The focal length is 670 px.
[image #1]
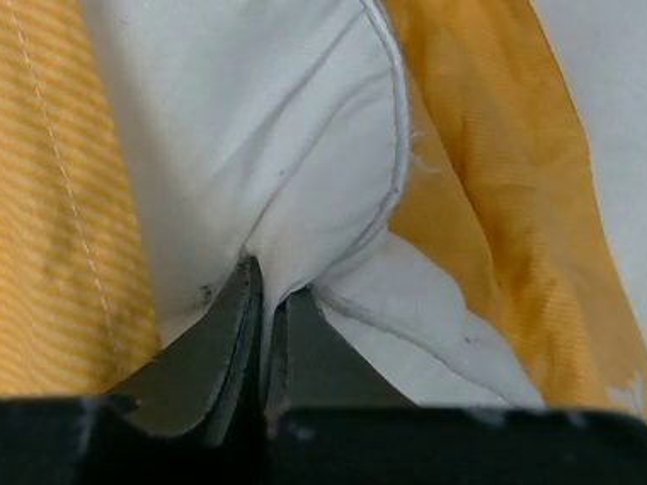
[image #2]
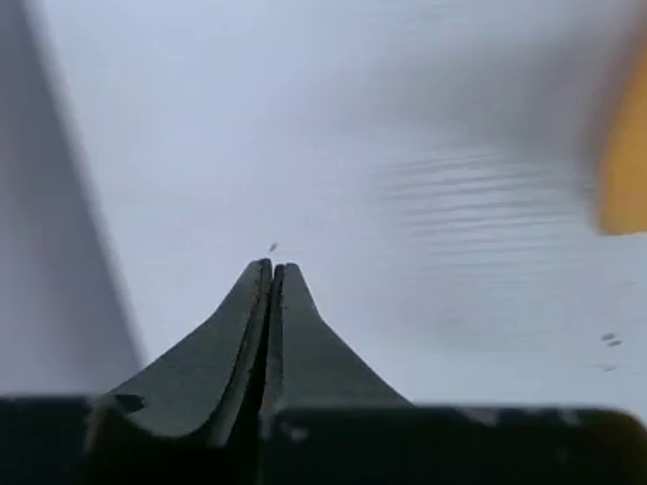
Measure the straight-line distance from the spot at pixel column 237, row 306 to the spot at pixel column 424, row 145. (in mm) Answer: 121 mm
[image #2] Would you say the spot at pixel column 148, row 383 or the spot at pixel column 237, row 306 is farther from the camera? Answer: the spot at pixel column 237, row 306
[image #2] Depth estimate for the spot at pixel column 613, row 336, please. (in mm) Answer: 223 mm
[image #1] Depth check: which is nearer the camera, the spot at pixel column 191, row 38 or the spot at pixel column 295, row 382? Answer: the spot at pixel column 295, row 382
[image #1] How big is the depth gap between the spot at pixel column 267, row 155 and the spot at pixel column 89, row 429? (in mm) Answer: 130 mm
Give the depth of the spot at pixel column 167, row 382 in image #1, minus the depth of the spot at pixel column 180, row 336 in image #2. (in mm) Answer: -206 mm
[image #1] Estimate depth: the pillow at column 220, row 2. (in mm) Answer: 159 mm
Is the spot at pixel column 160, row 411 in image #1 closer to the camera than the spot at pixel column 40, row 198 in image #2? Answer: yes
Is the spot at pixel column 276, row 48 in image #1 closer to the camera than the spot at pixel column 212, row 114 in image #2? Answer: yes
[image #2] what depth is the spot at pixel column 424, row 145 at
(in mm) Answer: 217 mm
